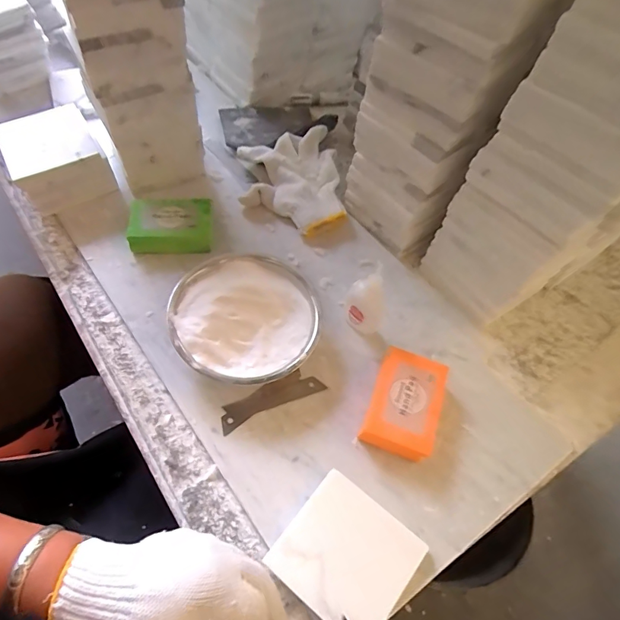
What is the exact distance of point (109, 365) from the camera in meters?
0.428

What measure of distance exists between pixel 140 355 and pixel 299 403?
0.177 m

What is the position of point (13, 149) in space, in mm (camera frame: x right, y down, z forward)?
(-400, -215, 548)

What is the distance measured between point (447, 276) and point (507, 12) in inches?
9.51

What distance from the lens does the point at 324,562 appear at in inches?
13.28

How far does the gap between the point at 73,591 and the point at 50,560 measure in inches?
1.13

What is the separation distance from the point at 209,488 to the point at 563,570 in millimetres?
1263

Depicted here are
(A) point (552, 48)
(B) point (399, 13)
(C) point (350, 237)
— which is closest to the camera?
(A) point (552, 48)

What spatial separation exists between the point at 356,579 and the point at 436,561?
0.247 ft

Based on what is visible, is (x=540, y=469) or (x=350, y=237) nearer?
(x=540, y=469)

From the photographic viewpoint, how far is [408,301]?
49.8 centimetres

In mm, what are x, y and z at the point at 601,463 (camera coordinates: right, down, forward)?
(932, 506, 1469)

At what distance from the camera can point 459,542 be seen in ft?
1.221

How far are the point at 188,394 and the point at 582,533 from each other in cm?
133.7

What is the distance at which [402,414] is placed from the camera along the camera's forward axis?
1.298 feet

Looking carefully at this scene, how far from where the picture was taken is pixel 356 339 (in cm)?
46.5

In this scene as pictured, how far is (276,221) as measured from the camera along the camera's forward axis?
0.547 m

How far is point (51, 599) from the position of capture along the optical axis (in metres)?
0.222

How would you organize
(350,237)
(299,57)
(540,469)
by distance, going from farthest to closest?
1. (299,57)
2. (350,237)
3. (540,469)

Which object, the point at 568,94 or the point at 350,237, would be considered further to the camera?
the point at 350,237

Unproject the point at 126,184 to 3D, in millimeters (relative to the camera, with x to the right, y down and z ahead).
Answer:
(-241, -161, 541)

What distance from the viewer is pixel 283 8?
1.879 feet

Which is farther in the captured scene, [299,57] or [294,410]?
[299,57]
